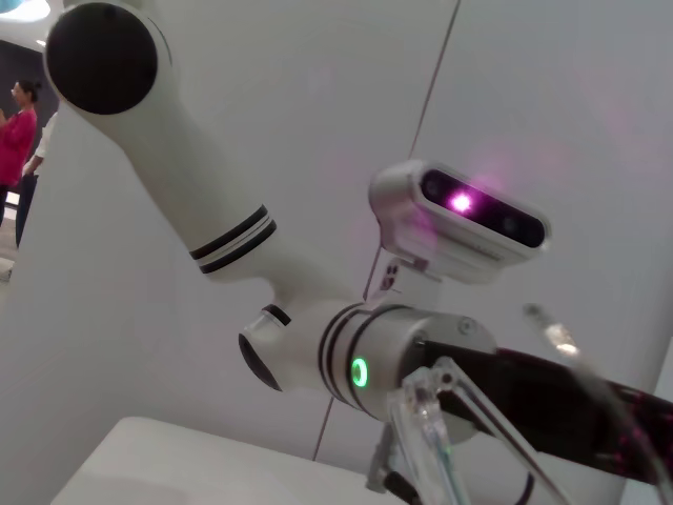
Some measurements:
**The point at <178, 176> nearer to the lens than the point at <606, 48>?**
Yep.

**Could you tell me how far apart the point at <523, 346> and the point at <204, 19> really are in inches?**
20.5 inches.

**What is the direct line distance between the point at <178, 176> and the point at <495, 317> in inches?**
19.2 inches.

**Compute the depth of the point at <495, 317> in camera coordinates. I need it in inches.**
29.6 inches.

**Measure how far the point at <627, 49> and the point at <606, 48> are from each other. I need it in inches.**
1.0 inches.

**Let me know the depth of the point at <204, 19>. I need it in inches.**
27.7 inches.

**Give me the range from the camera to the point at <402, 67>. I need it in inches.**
28.6 inches.

